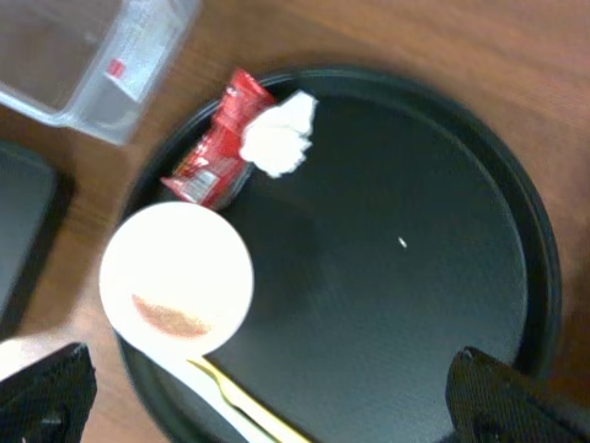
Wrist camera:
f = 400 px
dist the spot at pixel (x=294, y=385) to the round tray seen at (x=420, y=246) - 15.9 cm.
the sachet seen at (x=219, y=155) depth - 34.3 cm.
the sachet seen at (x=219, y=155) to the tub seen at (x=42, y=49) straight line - 22.6 cm.
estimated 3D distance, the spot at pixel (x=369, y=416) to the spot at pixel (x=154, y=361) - 18.9 cm.
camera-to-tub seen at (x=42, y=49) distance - 38.4 cm.
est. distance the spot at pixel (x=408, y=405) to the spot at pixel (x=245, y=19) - 37.4 cm.
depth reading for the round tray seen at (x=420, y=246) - 34.2 cm.
